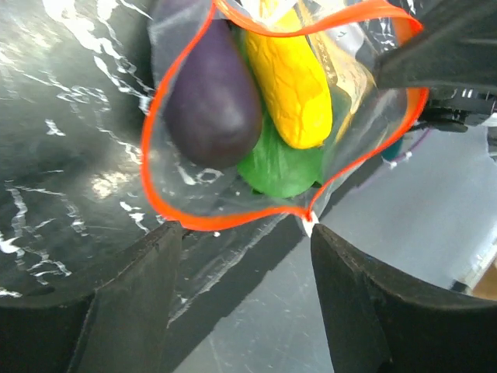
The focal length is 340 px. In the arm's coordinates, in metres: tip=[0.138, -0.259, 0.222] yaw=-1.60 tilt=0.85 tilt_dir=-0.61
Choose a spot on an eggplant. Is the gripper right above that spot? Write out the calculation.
Eggplant: at (213, 110)
Spot straight below the gripper: (130, 170)
Error right in the image ~ 0.026 m
Error up in the image ~ 0.054 m
Image right, in the arm's axes = (cos(yaw), sin(yaw)) = (cos(-1.60), sin(-1.60)) = (-0.029, -1.000)
Image up, in the arm's axes = (-sin(yaw), cos(yaw)) = (1.000, -0.029)
Move = error right * image right + error up * image up = 0.026 * (-0.029, -1.000) + 0.054 * (1.000, -0.029) = (0.053, -0.028) m
New position = tip + move = (0.138, -0.259) + (0.053, -0.028) = (0.191, -0.287) m
Distance to move = sqrt(0.053**2 + (-0.028)**2) = 0.060 m
Lined up (within 0.02 m)? 0.060 >= 0.02, so no
